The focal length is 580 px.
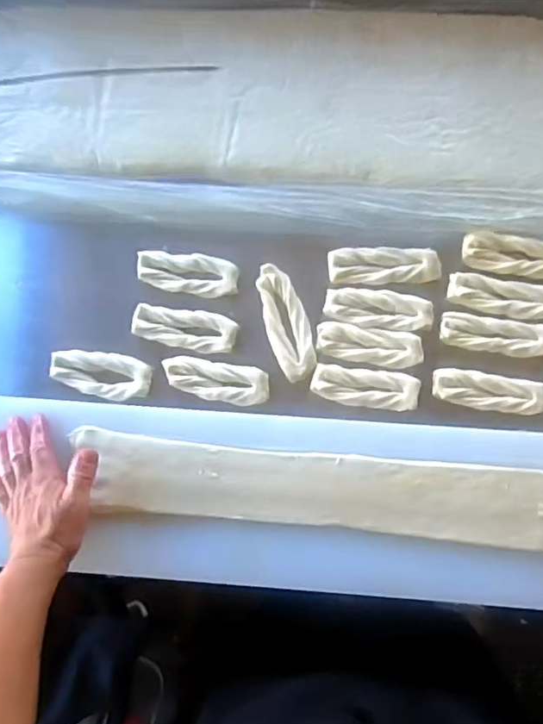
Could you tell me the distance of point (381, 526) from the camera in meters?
0.564

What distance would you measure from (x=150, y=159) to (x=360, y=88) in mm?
228

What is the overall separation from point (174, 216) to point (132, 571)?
368 mm

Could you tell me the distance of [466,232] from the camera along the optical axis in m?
0.582

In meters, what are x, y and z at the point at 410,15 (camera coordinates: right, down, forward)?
(0.145, -0.348, 0.606)

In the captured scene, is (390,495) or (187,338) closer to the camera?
(390,495)

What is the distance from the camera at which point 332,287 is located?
2.001 feet

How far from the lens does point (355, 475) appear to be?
56.5cm

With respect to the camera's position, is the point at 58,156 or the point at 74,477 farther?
the point at 58,156

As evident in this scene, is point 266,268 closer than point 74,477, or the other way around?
point 74,477

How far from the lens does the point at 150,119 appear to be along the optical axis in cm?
64.3

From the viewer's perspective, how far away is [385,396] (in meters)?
0.584

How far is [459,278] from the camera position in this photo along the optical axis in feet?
1.917

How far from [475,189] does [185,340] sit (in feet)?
1.090

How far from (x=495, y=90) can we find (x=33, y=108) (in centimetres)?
48.1

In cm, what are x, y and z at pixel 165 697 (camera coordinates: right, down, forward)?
(-20.9, 67.1, 112.8)

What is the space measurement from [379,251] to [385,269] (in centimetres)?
2.0

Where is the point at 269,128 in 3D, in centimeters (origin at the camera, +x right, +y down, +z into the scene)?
(0.2, -23.6, 62.0)

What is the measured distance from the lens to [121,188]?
0.646 m

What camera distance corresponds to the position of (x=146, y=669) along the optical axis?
3.657 feet

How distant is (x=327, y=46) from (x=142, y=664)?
1.079 m
